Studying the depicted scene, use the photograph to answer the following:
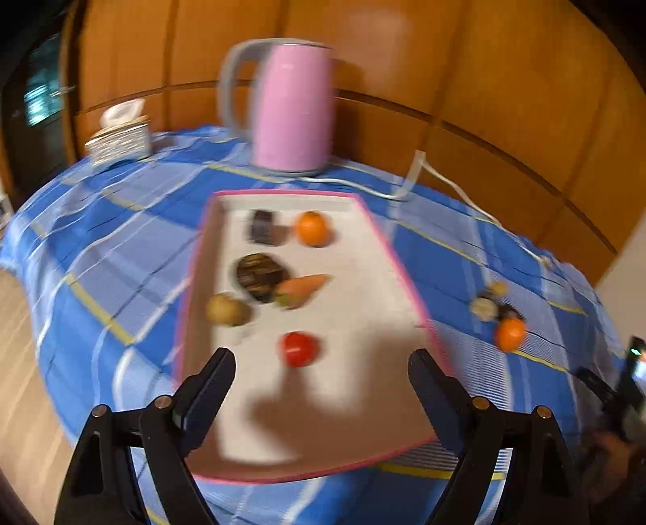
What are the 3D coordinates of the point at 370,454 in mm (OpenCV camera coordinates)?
(34, 120, 138)

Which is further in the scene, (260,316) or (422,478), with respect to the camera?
(260,316)

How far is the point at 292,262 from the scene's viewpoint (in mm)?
254

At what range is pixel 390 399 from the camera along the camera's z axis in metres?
0.170

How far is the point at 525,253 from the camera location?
37.3 cm

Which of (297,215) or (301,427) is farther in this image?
(297,215)

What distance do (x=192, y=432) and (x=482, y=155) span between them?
624 millimetres

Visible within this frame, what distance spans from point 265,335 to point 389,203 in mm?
311

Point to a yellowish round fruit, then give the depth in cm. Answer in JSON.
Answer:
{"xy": [226, 309], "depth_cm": 17.7}

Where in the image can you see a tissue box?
(120, 135)

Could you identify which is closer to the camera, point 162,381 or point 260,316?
point 162,381

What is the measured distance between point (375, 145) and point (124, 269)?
524 mm

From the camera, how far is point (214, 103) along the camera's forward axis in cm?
51.5

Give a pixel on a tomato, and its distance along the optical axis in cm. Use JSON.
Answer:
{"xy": [298, 349], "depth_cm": 16.5}

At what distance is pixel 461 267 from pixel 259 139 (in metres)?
0.372

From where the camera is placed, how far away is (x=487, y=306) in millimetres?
247

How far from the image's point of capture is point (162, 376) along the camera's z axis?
0.150 meters

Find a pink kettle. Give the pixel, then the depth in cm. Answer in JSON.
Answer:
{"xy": [292, 108], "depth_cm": 30.8}

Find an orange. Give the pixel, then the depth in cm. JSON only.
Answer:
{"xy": [509, 332], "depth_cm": 21.3}

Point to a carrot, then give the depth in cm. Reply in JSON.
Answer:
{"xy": [300, 288], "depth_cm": 20.9}

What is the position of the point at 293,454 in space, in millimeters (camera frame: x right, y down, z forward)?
(-18, 113, 133)

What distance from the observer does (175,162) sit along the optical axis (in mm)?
408

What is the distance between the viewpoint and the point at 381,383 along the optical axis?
0.179 meters
